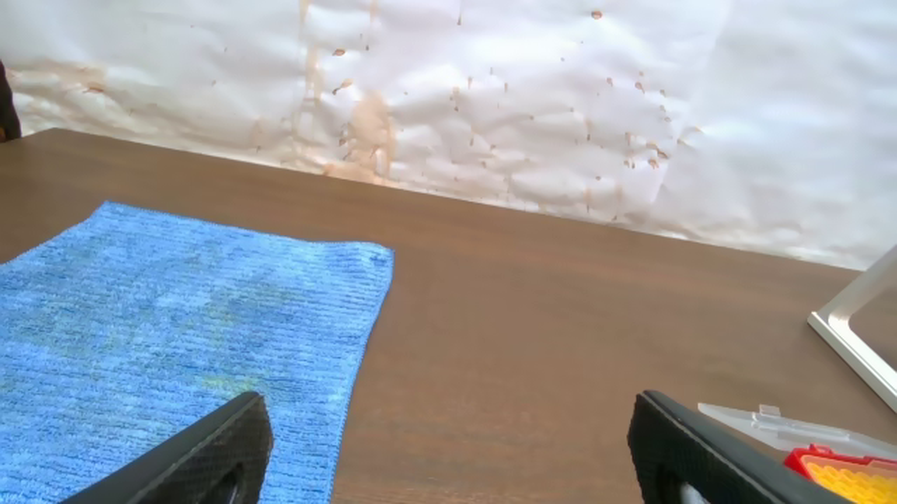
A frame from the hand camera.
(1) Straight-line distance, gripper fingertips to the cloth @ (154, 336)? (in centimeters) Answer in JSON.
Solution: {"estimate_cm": 30.7}
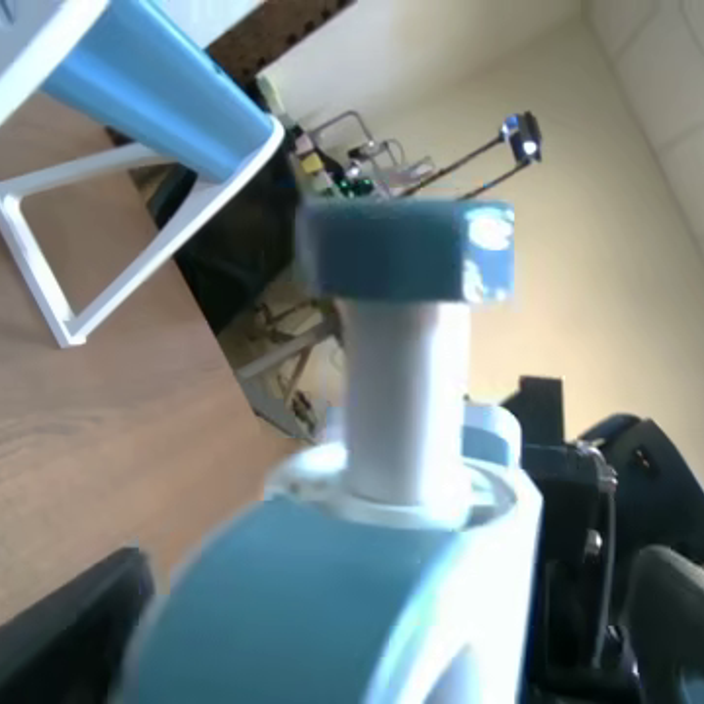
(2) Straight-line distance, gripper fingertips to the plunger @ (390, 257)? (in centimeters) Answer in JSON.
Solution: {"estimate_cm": 5.9}
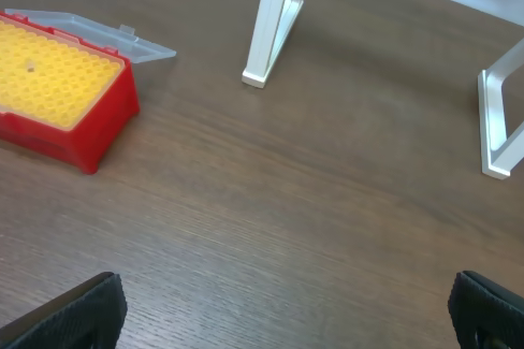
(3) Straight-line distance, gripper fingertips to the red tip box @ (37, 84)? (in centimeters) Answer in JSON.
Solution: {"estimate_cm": 26.6}
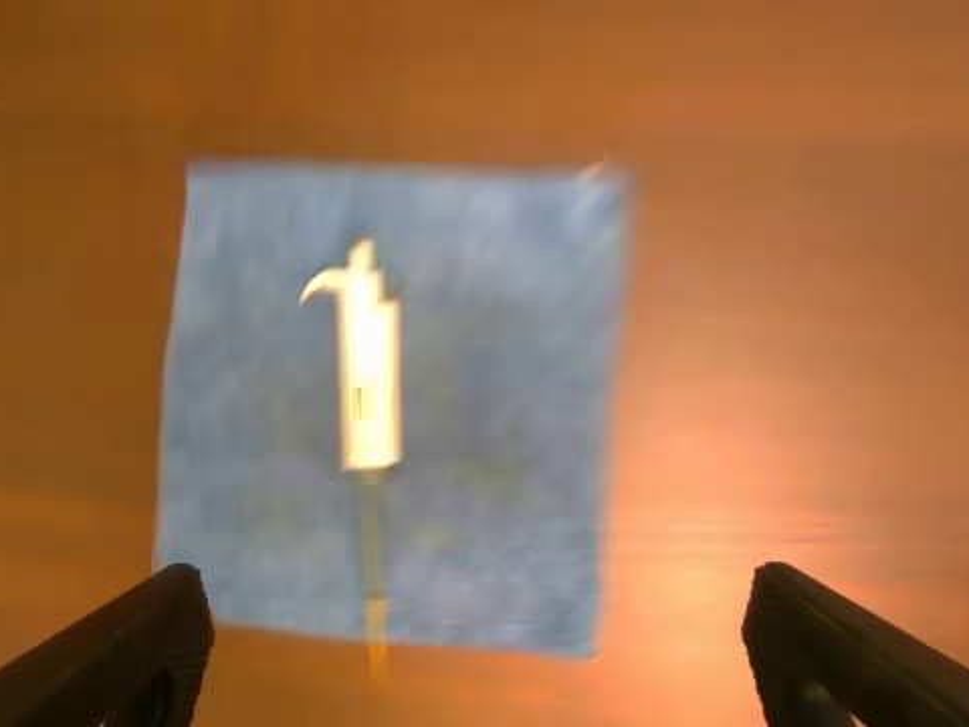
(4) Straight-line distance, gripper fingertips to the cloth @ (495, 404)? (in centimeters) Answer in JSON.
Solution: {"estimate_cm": 32.7}
